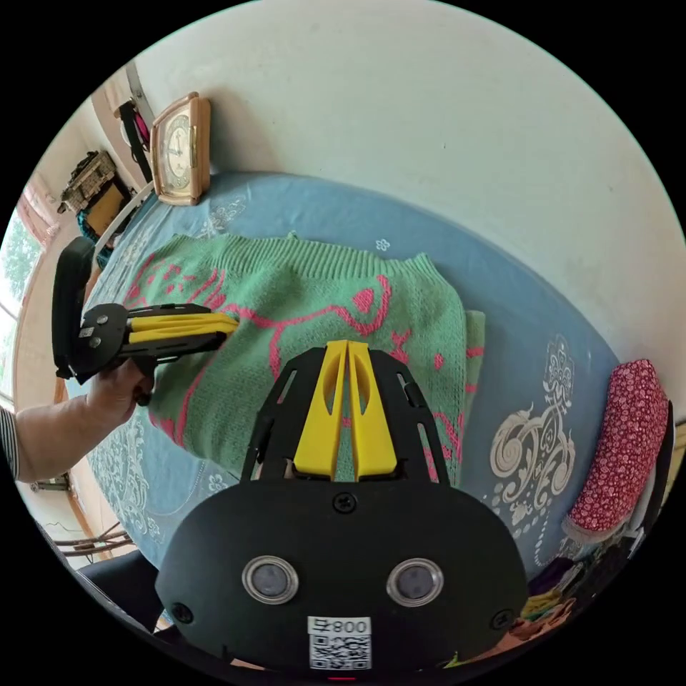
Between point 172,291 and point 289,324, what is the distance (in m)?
0.233

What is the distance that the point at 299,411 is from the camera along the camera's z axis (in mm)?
76

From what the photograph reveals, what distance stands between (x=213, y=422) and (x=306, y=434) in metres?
0.147

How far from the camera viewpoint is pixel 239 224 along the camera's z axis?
1.028ft

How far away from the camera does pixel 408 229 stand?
279 millimetres

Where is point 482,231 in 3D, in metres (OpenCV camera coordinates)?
(0.253, -0.214, 0.282)

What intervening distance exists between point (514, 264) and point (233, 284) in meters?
0.452

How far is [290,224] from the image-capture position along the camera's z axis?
0.980 feet

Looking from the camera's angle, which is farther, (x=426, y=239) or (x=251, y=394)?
(x=426, y=239)

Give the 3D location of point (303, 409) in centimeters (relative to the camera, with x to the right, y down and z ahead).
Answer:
(-1.7, 2.5, 7.6)

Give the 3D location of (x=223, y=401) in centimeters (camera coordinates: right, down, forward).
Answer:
(-11.6, 5.1, 16.4)

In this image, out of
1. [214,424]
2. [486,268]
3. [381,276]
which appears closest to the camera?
[214,424]

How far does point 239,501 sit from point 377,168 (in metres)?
0.452

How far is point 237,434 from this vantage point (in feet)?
0.516

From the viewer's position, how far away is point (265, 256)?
246 millimetres

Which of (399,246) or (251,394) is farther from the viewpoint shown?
(399,246)

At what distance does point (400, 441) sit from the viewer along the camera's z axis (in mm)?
66

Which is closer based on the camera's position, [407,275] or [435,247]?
[407,275]

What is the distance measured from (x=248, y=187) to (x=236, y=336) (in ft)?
1.371

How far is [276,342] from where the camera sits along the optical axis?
0.617ft

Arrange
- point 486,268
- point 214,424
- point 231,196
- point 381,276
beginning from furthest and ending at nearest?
1. point 231,196
2. point 486,268
3. point 381,276
4. point 214,424

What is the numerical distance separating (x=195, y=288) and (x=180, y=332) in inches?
4.89

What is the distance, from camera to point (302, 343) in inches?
7.29
